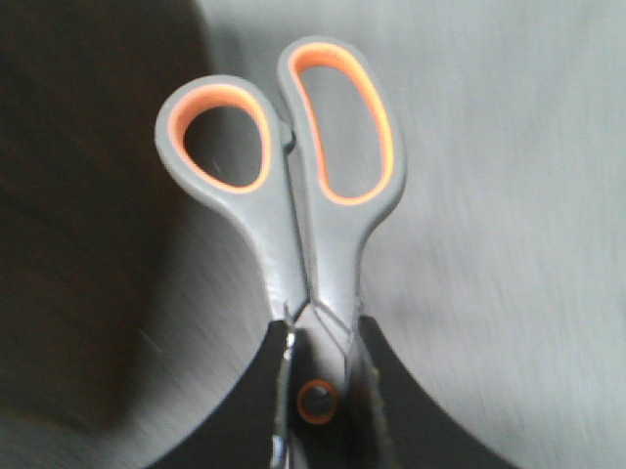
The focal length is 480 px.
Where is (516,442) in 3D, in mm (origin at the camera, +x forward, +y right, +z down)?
(260, 108, 117)

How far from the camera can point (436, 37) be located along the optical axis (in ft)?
1.42

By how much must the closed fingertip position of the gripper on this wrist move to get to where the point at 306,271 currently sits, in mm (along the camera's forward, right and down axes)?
(0, -3, -20)

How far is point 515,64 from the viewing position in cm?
41.6

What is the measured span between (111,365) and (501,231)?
257 mm

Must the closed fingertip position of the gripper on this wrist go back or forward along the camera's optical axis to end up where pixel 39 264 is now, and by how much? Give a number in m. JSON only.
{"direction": "forward", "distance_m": 0.078}

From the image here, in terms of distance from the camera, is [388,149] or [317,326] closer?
[317,326]

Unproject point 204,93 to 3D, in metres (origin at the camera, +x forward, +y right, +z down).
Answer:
(0.135, -0.032, -0.037)

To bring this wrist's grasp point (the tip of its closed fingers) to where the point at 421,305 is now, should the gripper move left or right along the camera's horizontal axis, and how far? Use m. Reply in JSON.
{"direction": "right", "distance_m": 0.065}

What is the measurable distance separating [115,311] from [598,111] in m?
0.38

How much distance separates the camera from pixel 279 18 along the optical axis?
1.462 feet

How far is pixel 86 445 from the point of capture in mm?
258

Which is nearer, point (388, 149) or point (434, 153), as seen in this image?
point (388, 149)

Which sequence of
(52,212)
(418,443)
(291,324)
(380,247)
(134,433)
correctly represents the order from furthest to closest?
(380,247)
(134,433)
(52,212)
(291,324)
(418,443)

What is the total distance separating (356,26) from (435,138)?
143mm

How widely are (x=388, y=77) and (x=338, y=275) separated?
333mm

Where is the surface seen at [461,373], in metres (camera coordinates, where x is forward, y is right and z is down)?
(0.279, 0.084, 0.087)

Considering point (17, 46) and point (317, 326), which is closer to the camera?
point (317, 326)

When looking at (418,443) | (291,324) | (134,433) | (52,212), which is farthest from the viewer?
(134,433)

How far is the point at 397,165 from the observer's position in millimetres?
129

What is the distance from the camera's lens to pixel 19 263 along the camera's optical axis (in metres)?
0.18

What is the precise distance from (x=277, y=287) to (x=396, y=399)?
40mm

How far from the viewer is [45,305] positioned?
0.20 m

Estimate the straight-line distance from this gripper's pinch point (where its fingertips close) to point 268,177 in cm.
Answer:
4.6

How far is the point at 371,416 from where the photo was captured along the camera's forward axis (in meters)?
0.08

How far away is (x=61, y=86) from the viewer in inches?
7.74

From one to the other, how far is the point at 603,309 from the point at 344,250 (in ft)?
0.85
